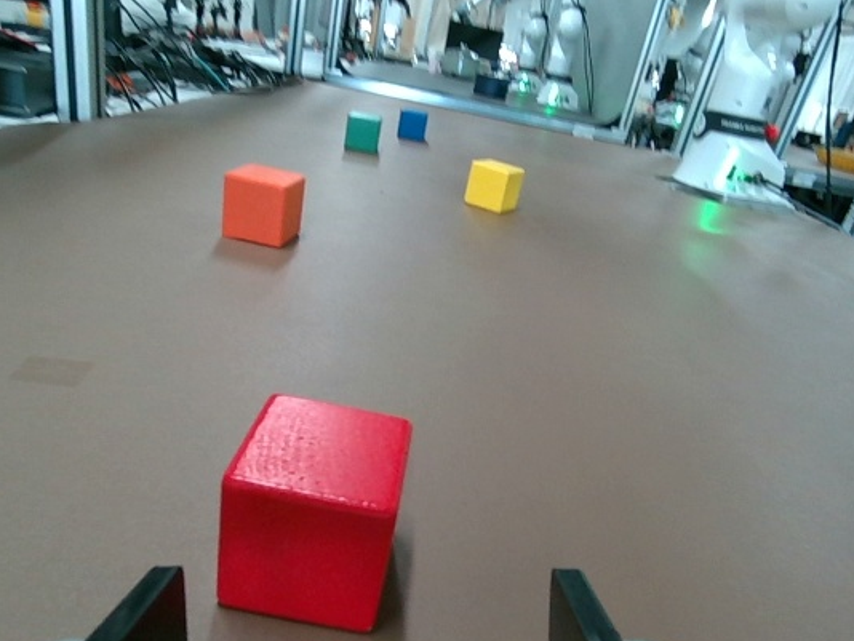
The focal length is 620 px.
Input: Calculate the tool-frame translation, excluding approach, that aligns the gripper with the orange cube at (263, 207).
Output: 10 centimeters to the left; 14 centimeters up
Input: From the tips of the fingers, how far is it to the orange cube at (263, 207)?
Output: Approx. 36 centimeters
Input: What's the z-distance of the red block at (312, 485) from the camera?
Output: Approx. 17 centimeters
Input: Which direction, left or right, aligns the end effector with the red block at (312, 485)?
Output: Left
